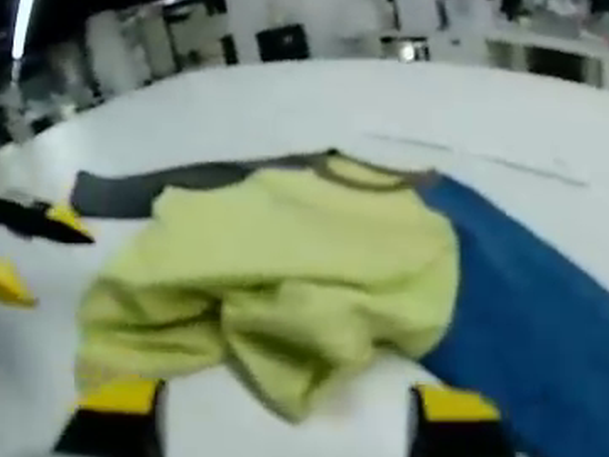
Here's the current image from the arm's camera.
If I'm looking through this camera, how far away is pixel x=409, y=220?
Roughly 0.276 metres from the viewpoint.

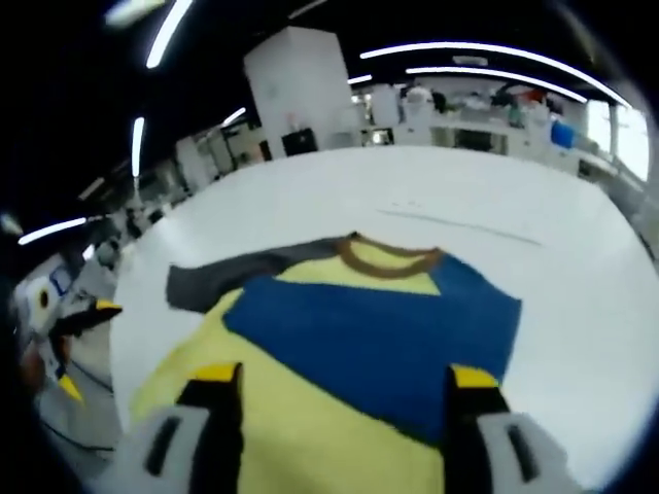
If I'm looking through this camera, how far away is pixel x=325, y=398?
Roughly 0.151 metres from the viewpoint.

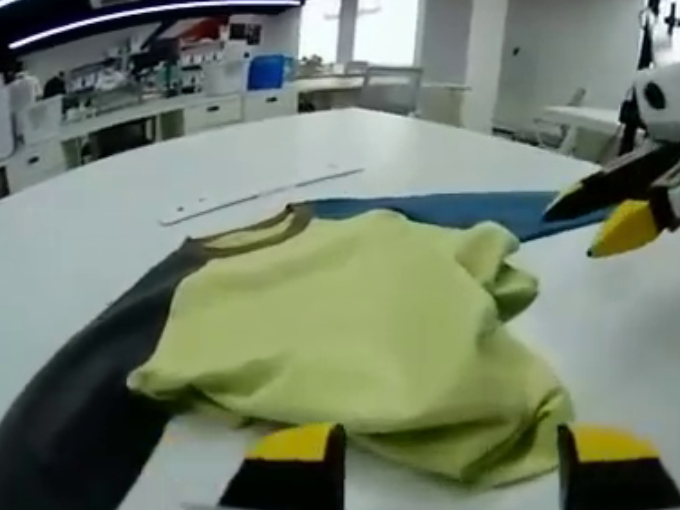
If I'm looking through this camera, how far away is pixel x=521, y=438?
Roughly 0.145 metres from the viewpoint.

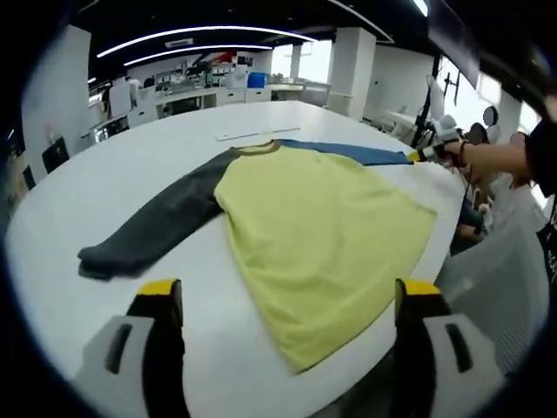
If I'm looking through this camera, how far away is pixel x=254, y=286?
Roughly 0.182 metres from the viewpoint.

